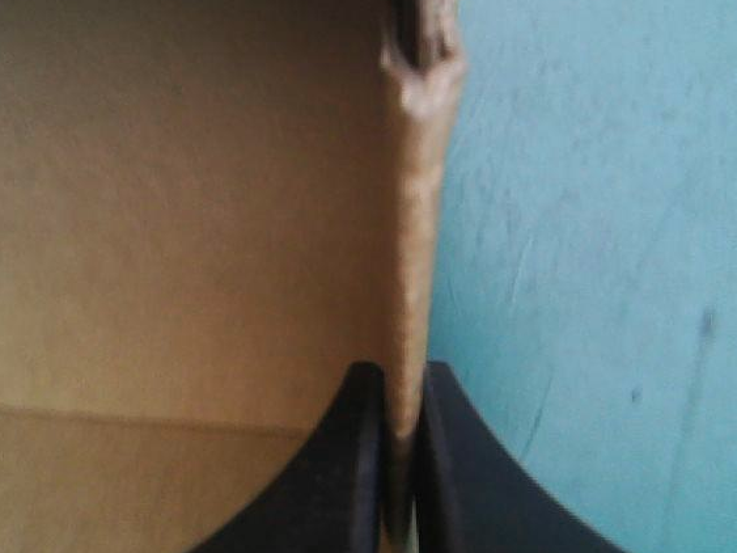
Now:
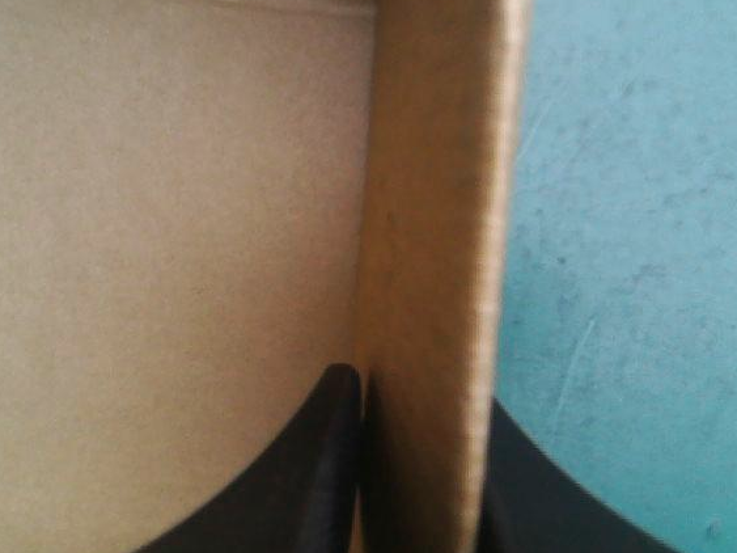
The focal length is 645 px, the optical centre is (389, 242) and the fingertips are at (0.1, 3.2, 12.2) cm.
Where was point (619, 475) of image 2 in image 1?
[561, 353]
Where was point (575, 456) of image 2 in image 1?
[527, 341]
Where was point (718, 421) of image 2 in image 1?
[628, 308]
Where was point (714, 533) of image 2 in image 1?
[636, 397]
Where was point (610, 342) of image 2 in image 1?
[545, 251]
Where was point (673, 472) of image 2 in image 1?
[600, 349]
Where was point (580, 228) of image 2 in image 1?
[518, 168]
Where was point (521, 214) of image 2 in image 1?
[478, 161]
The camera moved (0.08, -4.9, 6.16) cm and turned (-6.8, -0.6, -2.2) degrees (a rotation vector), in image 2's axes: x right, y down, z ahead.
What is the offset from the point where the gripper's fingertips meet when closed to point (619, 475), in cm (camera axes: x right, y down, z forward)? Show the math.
Match in image 1: (561, 353)
Lens distortion: small
With the camera's turn undone = (561, 353) rotated by (6.8, 0.6, 2.2) degrees = (563, 282)
Disparity in y = 282 - 475 = -193 px
Pixels from centre = 282 - 242 = 40 px
Depth = (focal length × move down - pixels from centre × move ahead) / disparity = (645 × (-4.9) - 40 × 6.16) / (-193) = (-3160.5 - 246.4) / (-193) = -3406.9 / (-193) = 17.7 cm
Right of the camera = (x - centre x) × depth / focal length = (619 - 389) × 17.7 / 645 = 6.3 cm
Down from the camera = (y - centre y) × depth / focal length = (475 - 242) × 17.7 / 645 = 6.4 cm
Offset = (right, down, depth) - fingertips = (6.3, 6.4, 17.7) - (0.1, 3.2, 12.2) = (6.2, 3.2, 5.5) cm
Between the fingers? no
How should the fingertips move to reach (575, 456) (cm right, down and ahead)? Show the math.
Match in image 1: (527, 341)
Lens distortion: small
With the camera's turn undone = (527, 341) rotated by (6.8, 0.6, 2.2) degrees = (530, 269)
Disparity in y = 269 - 456 = -187 px
Pixels from centre = 269 - 242 = 27 px
Depth = (focal length × move down - pixels from centre × move ahead) / disparity = (645 × (-4.9) - 27 × 6.16) / (-187) = (-3160.5 - 166.32) / (-187) = -3326.82 / (-187) = 17.8 cm
Right of the camera = (x - centre x) × depth / focal length = (575 - 389) × 17.8 / 645 = 5.1 cm
Down from the camera = (y - centre y) × depth / focal length = (456 - 242) × 17.8 / 645 = 5.9 cm
Offset = (right, down, depth) - fingertips = (5.1, 5.9, 17.8) - (0.1, 3.2, 12.2) = (5.0, 2.7, 5.6) cm
Between the fingers? no
